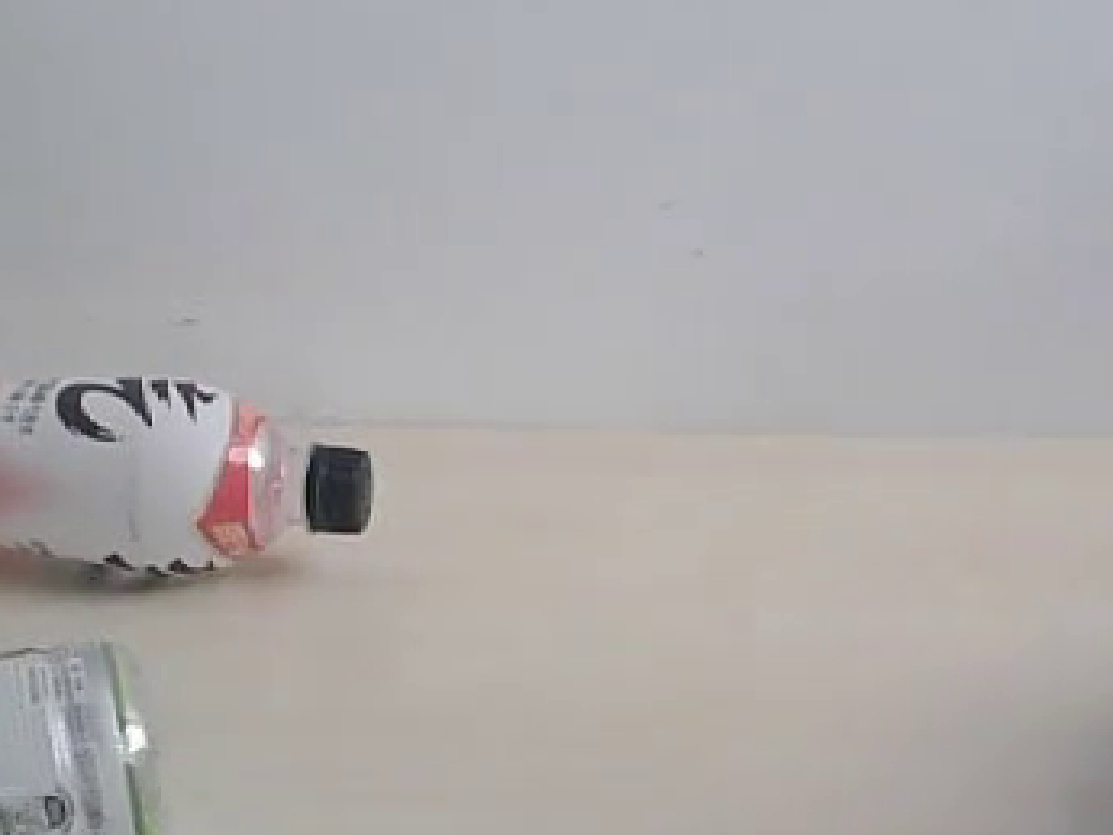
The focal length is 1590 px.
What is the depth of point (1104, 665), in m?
0.547
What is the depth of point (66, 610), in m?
0.536
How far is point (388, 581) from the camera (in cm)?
56.8
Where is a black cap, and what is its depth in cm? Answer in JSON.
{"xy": [340, 469], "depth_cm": 54.3}
